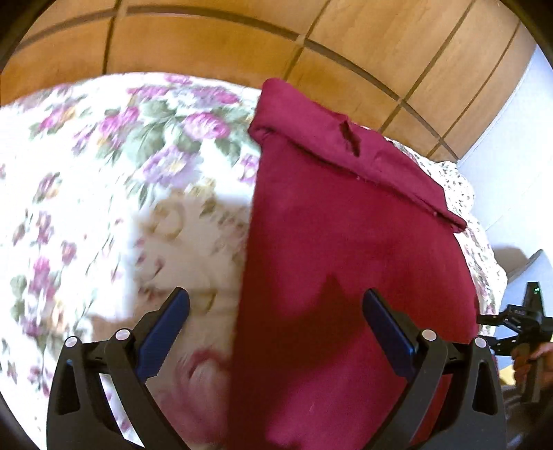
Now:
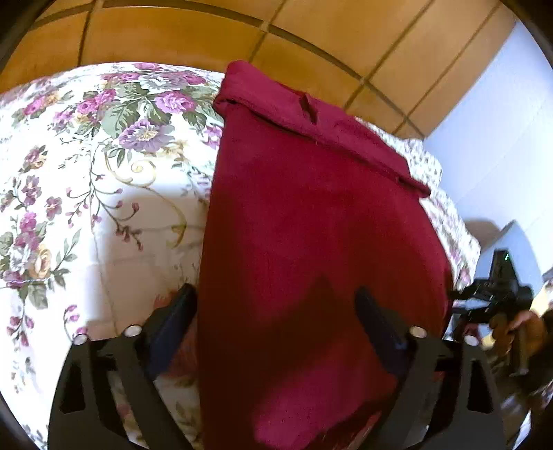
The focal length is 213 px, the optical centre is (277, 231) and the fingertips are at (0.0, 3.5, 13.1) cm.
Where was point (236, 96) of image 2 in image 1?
[274, 124]
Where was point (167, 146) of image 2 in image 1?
[197, 183]
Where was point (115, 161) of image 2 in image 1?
[137, 200]
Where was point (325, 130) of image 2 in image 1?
[367, 162]
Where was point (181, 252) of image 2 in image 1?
[211, 320]
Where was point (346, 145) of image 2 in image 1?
[388, 180]
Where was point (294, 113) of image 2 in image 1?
[336, 143]
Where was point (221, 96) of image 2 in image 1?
[258, 122]
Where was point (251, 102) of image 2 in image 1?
[290, 131]
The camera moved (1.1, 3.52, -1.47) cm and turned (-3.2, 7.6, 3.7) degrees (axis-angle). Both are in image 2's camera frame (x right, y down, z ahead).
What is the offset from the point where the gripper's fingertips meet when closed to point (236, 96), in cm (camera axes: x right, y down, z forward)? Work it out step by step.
Match in image 1: (274, 124)
Lens distortion: too large to triangulate
Depth ≈ 22.5 cm
Right of the camera ≈ -5.2 cm
Down from the camera ≈ -16.8 cm
From the fingertips = (right, down, depth) - fingertips = (-5.2, -16.8, 22.5) - (0.0, 3.5, 13.1) = (-5.2, -20.3, 9.4) cm
Between the fingers? no
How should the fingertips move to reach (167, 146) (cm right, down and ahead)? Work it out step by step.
Match in image 1: (197, 183)
Lens distortion: too large to triangulate
Depth ≈ 16.8 cm
Right of the camera ≈ -10.2 cm
Down from the camera ≈ -7.8 cm
From the fingertips = (right, down, depth) - fingertips = (-10.2, -7.8, 16.8) - (0.0, 3.5, 13.1) = (-10.2, -11.3, 3.7) cm
Between the fingers? no
